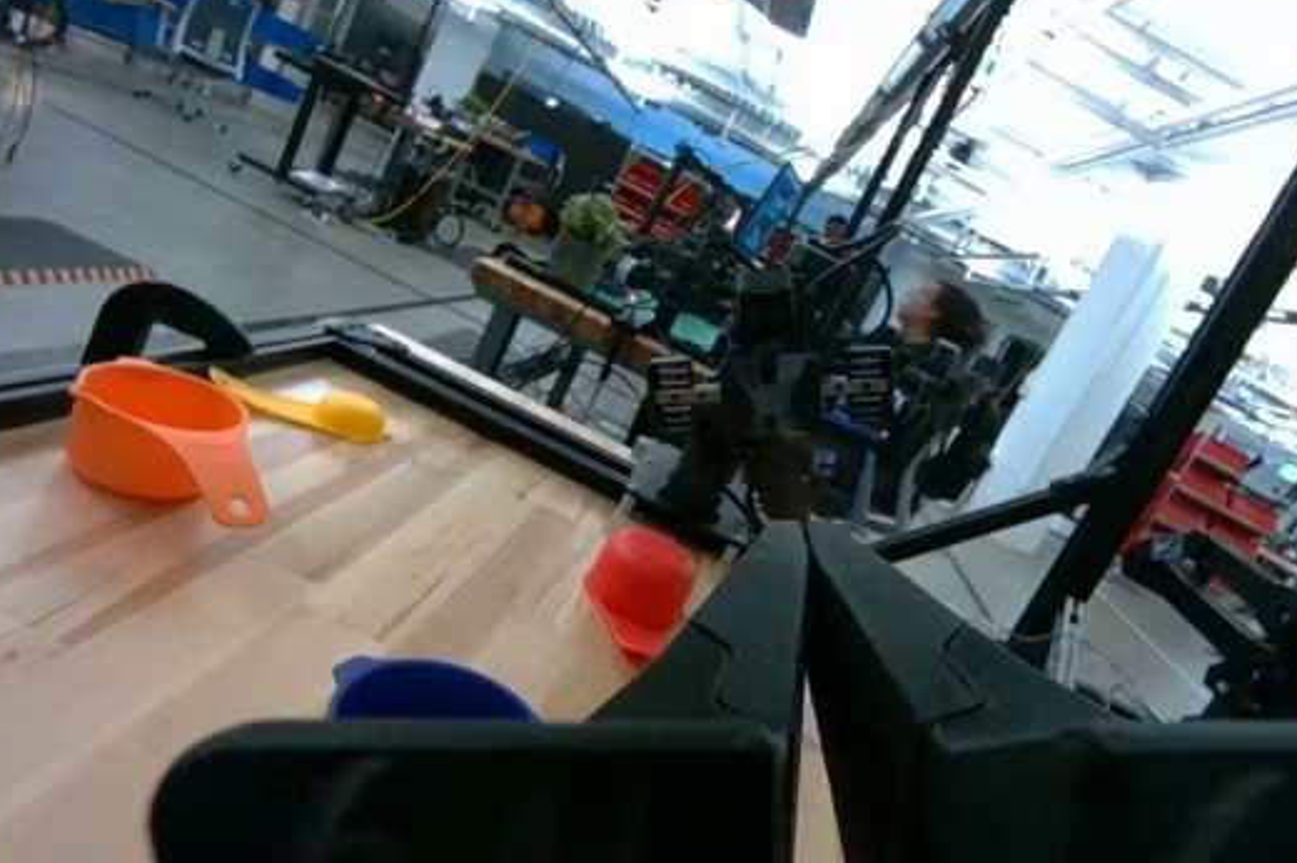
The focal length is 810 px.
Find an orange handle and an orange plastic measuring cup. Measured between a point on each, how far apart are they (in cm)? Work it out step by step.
Orange handle: pixel (218, 452), depth ≈ 41.6 cm
Orange plastic measuring cup: pixel (158, 430), depth ≈ 40.4 cm
Gap across the image ≈ 2.6 cm
Depth gap = 41.6 - 40.4 = 1.2 cm
Total distance = sqrt(gap across the image^2 + depth gap^2) = sqrt(2.6^2 + 1.2^2) = 2.9 cm
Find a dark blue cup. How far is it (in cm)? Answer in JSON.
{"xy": [412, 687], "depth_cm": 30.6}
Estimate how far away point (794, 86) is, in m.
5.015
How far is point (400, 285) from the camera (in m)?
4.673
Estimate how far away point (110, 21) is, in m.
4.897
